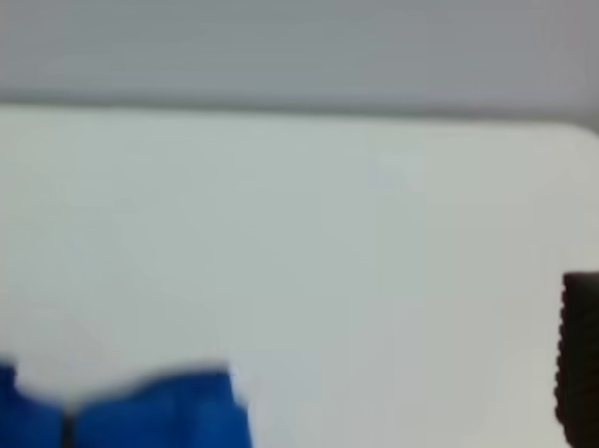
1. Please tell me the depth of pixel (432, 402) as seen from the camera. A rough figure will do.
Looks like 44cm.
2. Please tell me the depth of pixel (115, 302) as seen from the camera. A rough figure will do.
Looks like 44cm.
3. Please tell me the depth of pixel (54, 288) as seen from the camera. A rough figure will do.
Looks like 44cm.
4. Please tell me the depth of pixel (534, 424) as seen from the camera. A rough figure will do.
Looks like 45cm.
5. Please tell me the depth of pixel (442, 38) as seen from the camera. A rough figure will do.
Looks like 50cm.
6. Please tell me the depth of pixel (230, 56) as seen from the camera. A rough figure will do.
Looks like 49cm.
